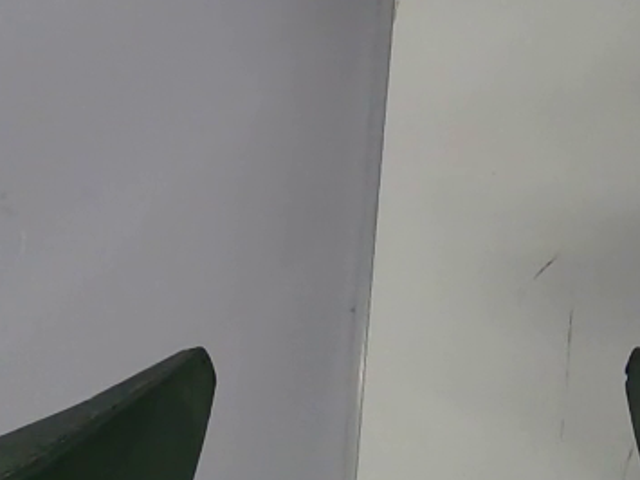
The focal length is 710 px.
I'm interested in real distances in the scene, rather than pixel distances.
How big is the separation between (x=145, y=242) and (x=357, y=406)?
5.17 inches

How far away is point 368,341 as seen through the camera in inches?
13.34

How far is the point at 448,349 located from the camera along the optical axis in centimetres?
29.1

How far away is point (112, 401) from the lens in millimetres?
115

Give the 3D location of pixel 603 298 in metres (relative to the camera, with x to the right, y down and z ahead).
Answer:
(0.096, 0.020, 0.229)

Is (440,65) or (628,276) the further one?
(440,65)

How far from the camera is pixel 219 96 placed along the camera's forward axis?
1.230 ft

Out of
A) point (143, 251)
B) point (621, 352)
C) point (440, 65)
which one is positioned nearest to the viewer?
point (621, 352)

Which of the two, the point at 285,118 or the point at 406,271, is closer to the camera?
the point at 406,271

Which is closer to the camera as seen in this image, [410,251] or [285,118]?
[410,251]

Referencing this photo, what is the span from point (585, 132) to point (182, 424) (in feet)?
0.578

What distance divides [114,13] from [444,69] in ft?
0.506

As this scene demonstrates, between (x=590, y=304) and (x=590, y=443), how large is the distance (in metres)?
0.047

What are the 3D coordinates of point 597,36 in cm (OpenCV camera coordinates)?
(9.8, -7.2, 24.2)

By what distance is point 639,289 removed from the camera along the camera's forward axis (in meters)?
0.217

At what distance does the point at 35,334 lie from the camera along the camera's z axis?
333 mm

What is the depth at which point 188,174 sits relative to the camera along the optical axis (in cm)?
36.9

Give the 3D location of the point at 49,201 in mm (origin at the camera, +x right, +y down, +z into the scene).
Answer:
(-118, -16, 335)

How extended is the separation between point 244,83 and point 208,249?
0.088 m

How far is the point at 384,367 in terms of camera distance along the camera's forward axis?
1.068ft

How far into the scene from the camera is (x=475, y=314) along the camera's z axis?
280 millimetres

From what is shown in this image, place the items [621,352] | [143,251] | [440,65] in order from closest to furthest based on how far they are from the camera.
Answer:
[621,352], [440,65], [143,251]

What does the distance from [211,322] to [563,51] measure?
0.221 meters
